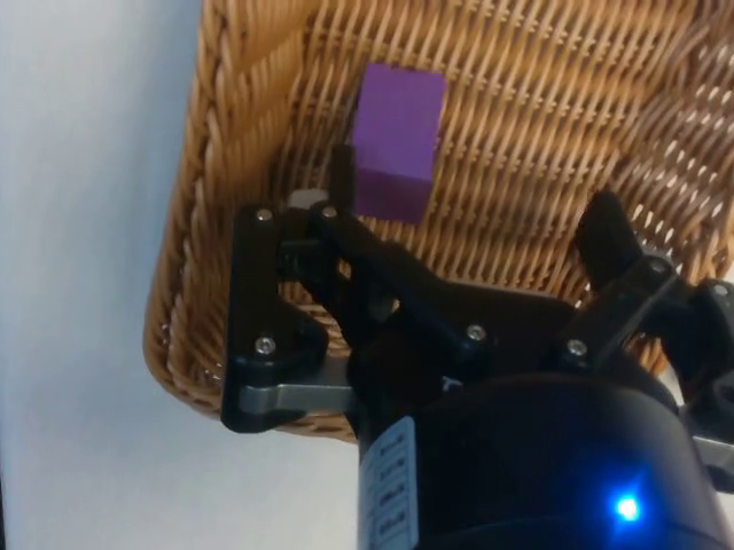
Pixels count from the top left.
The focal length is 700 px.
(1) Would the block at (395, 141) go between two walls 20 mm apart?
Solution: no
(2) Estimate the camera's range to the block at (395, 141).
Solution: Around 245 mm.
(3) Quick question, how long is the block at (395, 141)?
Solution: Best guess, 58 mm.
